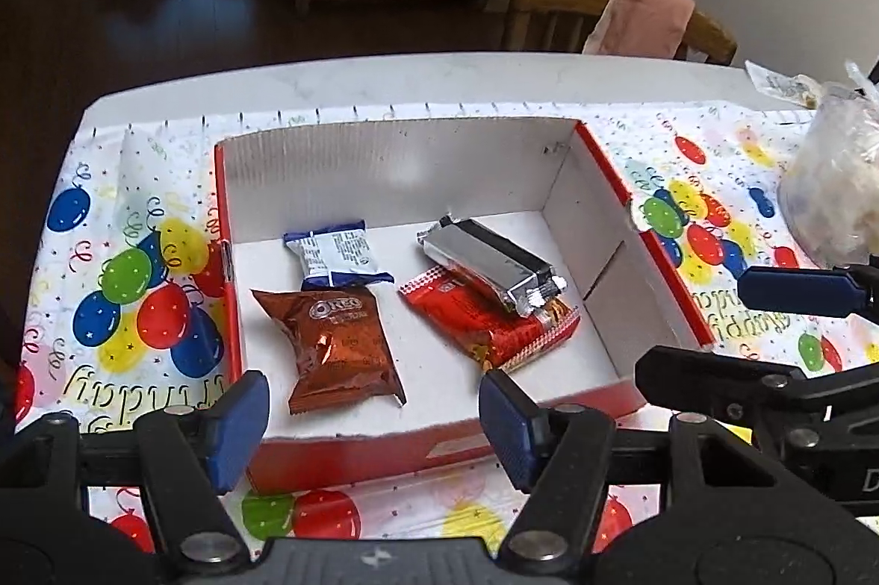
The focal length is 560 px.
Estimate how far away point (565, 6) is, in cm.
85.4
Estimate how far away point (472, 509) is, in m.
0.327
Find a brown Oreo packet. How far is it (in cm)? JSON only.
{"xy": [333, 329], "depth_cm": 34.6}
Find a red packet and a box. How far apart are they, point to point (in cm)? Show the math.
Red packet: at (502, 339), depth ≈ 37.0 cm
Box: at (536, 180), depth ≈ 46.2 cm
Gap across the image ≈ 13.0 cm
Depth gap = 46.2 - 37.0 = 9.2 cm
Total distance = √(gap across the image² + depth gap²) = √(13.0² + 9.2²) = 15.9 cm
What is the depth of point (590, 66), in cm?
67.4
